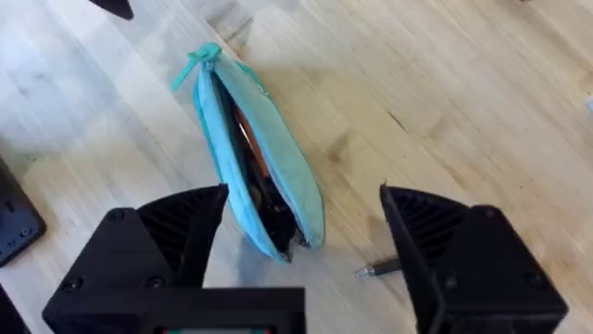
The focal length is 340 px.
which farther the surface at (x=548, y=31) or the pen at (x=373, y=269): The surface at (x=548, y=31)
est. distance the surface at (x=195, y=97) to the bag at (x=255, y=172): 119 millimeters
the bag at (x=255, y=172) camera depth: 347 millimeters
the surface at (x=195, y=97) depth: 388 millimeters
